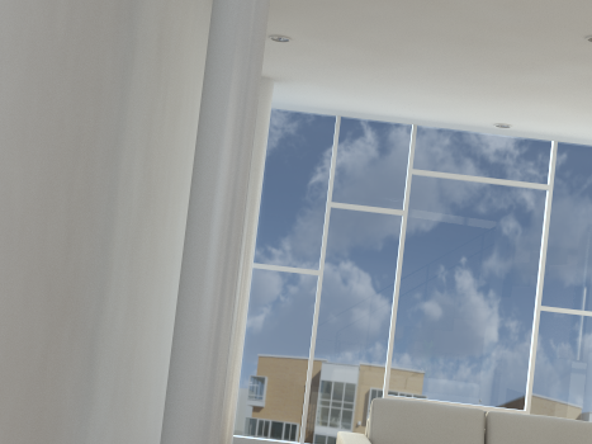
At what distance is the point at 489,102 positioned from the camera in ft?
22.9

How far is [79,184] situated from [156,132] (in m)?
1.32

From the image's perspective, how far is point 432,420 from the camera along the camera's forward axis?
20.1 ft

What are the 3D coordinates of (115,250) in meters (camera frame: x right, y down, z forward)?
(-0.48, 0.08, 3.00)

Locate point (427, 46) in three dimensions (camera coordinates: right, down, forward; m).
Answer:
(0.67, -0.90, 5.79)

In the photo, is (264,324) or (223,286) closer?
(223,286)

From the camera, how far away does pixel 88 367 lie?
2.74 m

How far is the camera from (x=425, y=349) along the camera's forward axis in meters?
7.94

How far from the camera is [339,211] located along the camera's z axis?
7.99m

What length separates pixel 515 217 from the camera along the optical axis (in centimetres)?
804

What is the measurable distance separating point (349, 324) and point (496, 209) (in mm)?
1326

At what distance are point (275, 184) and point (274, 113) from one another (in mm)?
509

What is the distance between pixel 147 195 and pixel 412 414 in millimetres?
3010

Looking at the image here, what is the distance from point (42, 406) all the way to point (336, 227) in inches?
230

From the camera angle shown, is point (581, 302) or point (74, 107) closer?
point (74, 107)

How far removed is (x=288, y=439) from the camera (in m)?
7.85

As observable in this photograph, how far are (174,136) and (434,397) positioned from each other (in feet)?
13.9

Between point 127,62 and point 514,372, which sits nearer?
point 127,62

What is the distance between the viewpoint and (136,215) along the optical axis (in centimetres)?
336

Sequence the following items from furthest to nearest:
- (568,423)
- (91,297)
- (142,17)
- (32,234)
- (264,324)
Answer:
(264,324), (568,423), (142,17), (91,297), (32,234)

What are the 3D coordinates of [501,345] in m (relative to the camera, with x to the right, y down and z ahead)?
(1.45, 0.88, 7.95)

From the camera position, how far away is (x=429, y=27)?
5427 millimetres

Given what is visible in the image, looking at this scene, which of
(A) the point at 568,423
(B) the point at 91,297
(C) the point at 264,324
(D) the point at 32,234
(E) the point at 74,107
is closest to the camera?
(D) the point at 32,234
